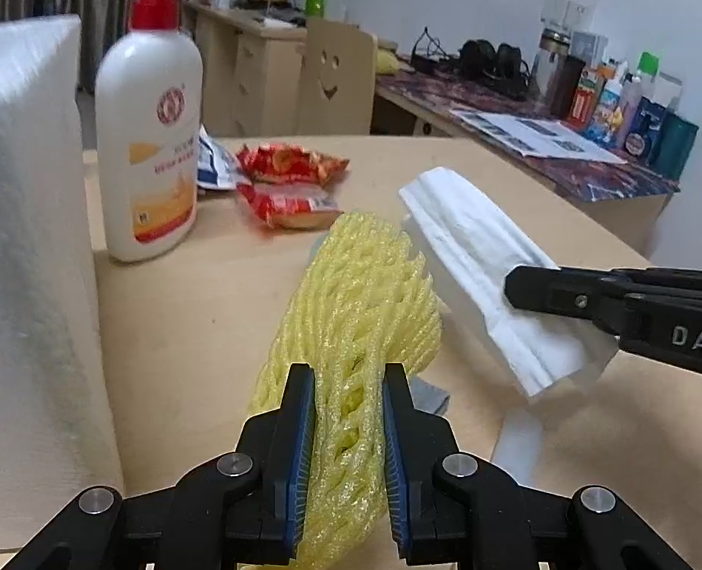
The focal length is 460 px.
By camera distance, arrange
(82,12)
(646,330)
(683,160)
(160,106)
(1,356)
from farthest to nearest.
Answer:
(82,12)
(683,160)
(160,106)
(646,330)
(1,356)

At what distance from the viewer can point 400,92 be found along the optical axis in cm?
83.6

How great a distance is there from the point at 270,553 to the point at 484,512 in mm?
37

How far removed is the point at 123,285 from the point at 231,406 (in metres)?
0.111

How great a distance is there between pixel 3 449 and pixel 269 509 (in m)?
0.080

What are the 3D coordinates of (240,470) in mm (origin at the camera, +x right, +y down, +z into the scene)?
(-20, 34, 78)

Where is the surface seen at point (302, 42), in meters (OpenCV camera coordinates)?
(-0.166, -0.841, 1.422)

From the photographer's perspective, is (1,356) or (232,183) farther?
(232,183)

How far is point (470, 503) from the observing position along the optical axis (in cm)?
7.2

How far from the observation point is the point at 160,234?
274 mm

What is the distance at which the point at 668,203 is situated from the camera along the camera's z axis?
2.928ft

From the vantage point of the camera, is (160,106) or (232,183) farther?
(232,183)

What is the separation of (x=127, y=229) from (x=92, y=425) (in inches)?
6.77

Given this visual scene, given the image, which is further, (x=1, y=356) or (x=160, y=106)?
(x=160, y=106)

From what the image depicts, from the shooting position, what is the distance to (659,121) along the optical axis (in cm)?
81.4

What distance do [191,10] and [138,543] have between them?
3.197 m

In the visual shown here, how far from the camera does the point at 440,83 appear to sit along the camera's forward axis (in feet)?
3.236

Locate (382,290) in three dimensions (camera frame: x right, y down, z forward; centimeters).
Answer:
(0.9, 0.2, 13.2)

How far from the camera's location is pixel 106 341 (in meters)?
0.218

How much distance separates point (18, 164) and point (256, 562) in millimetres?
81

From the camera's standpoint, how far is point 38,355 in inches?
3.22

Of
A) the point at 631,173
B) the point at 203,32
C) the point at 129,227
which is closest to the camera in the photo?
the point at 129,227

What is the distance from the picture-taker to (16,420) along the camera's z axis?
87 mm
